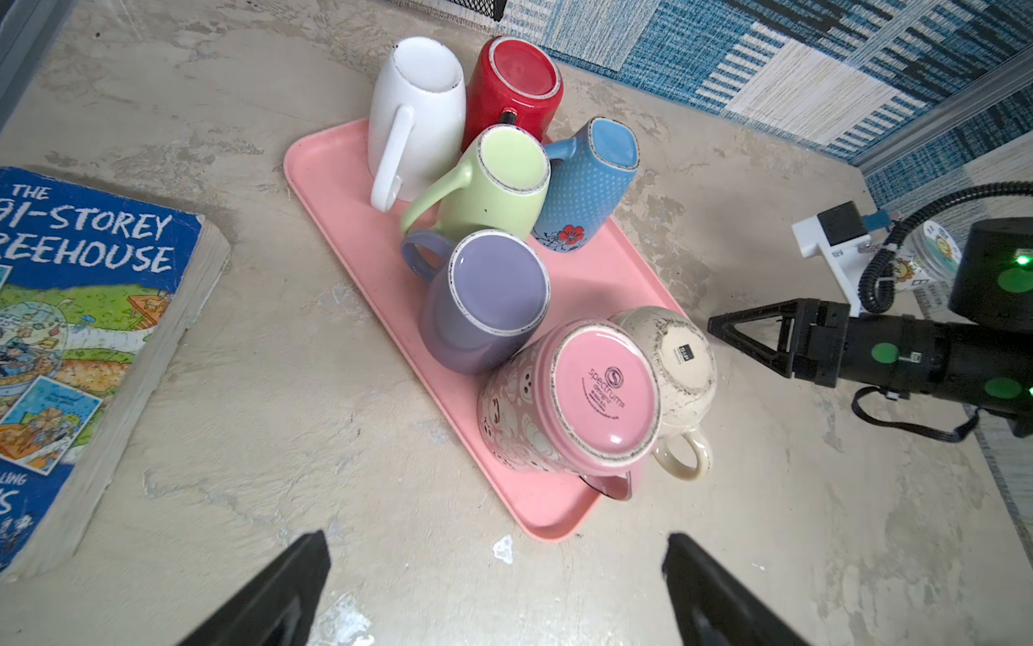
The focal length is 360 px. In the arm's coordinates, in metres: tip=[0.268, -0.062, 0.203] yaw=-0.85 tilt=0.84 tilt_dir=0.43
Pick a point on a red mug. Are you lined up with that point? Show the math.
Red mug: pixel (514, 90)
Spot straight below the gripper: (412, 472)
Gap right in the picture ≈ 0.058 m
Gap up in the picture ≈ 0.286 m
Picture right, in the arm's axes = (cos(yaw), sin(yaw)) = (cos(-0.85), sin(-0.85)) = (0.660, -0.751)
Picture up, in the arm's axes = (-sin(yaw), cos(yaw)) = (0.751, 0.660)
Move = gap right · picture right + gap up · picture up = 0.058 · (0.660, -0.751) + 0.286 · (0.751, 0.660) = (0.253, 0.145) m
New position = tip + move = (0.268, -0.062) + (0.253, 0.145) = (0.521, 0.083) m
Distance to move = √(0.253² + 0.145²) = 0.292 m
Lined up (within 0.02 m)? 0.292 ≥ 0.02, so no
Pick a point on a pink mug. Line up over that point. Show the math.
Pink mug: pixel (568, 405)
Spot straight below the gripper: (412, 472)
Gap right in the picture ≈ 0.068 m
Gap up in the picture ≈ 0.037 m
Picture right, in the arm's axes = (cos(yaw), sin(yaw)) = (cos(-0.85), sin(-0.85)) = (0.660, -0.751)
Picture up, in the arm's axes = (-sin(yaw), cos(yaw)) = (0.751, 0.660)
Move = gap right · picture right + gap up · picture up = 0.068 · (0.660, -0.751) + 0.037 · (0.751, 0.660) = (0.073, -0.027) m
New position = tip + move = (0.268, -0.062) + (0.073, -0.027) = (0.341, -0.089) m
Distance to move = √(0.073² + (-0.027)²) = 0.078 m
Lined up before moving (within 0.02 m)? 0.078 ≥ 0.02, so no
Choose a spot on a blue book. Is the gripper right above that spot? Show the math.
Blue book: pixel (113, 265)
Spot straight below the gripper: (412, 472)
Gap right in the picture ≈ -0.195 m
Gap up in the picture ≈ 0.118 m
Picture right, in the arm's axes = (cos(yaw), sin(yaw)) = (cos(-0.85), sin(-0.85)) = (0.660, -0.751)
Picture up, in the arm's axes = (-sin(yaw), cos(yaw)) = (0.751, 0.660)
Move = gap right · picture right + gap up · picture up = -0.195 · (0.660, -0.751) + 0.118 · (0.751, 0.660) = (-0.040, 0.224) m
New position = tip + move = (0.268, -0.062) + (-0.040, 0.224) = (0.228, 0.162) m
Distance to move = √((-0.040)² + 0.224²) = 0.228 m
Lined up (within 0.02 m)? 0.228 ≥ 0.02, so no
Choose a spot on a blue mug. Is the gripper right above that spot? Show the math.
Blue mug: pixel (593, 173)
Spot straight below the gripper: (412, 472)
Gap right in the picture ≈ 0.123 m
Gap up in the picture ≈ 0.214 m
Picture right, in the arm's axes = (cos(yaw), sin(yaw)) = (cos(-0.85), sin(-0.85)) = (0.660, -0.751)
Picture up, in the arm's axes = (-sin(yaw), cos(yaw)) = (0.751, 0.660)
Move = gap right · picture right + gap up · picture up = 0.123 · (0.660, -0.751) + 0.214 · (0.751, 0.660) = (0.242, 0.049) m
New position = tip + move = (0.268, -0.062) + (0.242, 0.049) = (0.510, -0.013) m
Distance to move = √(0.242² + 0.049²) = 0.247 m
Lined up (within 0.02 m)? 0.247 ≥ 0.02, so no
